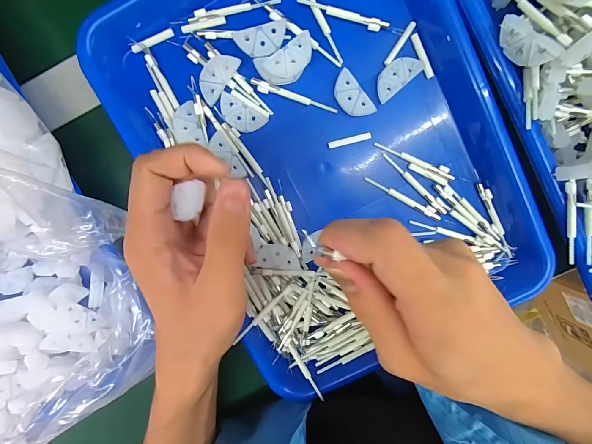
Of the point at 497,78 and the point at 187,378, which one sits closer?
the point at 187,378

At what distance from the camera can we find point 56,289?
256 mm

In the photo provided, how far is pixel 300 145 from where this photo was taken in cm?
25.3

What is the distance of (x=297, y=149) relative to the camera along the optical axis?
0.254 metres

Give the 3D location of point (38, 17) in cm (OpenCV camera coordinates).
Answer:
(-24.0, -19.0, 29.3)

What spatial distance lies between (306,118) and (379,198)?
87 millimetres

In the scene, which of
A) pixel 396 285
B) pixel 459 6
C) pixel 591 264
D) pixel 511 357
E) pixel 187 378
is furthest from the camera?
pixel 591 264

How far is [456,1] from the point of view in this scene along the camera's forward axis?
213 mm

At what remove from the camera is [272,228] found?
26.1 cm

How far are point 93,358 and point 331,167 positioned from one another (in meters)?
0.227

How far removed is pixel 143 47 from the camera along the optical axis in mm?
238

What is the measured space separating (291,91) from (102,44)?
0.452 ft

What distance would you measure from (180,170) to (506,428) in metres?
0.231

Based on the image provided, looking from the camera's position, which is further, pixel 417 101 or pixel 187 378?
pixel 417 101

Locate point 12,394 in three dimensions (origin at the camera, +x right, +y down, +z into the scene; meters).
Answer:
(-0.233, 0.142, 0.259)

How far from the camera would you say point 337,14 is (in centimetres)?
23.2

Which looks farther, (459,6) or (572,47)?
(459,6)

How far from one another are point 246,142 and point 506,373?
0.221 m

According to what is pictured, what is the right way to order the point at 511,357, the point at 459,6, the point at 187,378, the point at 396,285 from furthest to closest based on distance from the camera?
the point at 459,6, the point at 187,378, the point at 511,357, the point at 396,285

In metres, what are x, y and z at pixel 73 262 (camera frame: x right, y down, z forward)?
(-0.184, 0.034, 0.261)

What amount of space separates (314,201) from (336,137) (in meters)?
0.054

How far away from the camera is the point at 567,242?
0.235m

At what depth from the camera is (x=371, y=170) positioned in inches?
10.03
